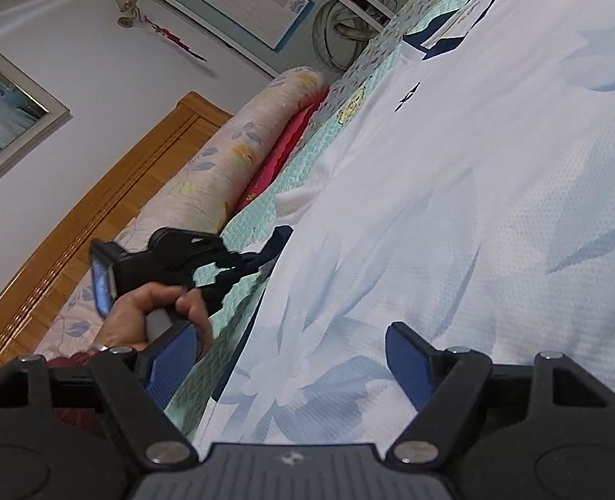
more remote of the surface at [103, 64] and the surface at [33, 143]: the surface at [103, 64]
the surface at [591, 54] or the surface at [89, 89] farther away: the surface at [89, 89]
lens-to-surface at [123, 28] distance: 6.8 feet
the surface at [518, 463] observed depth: 0.2 feet
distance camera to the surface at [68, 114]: 5.4 feet
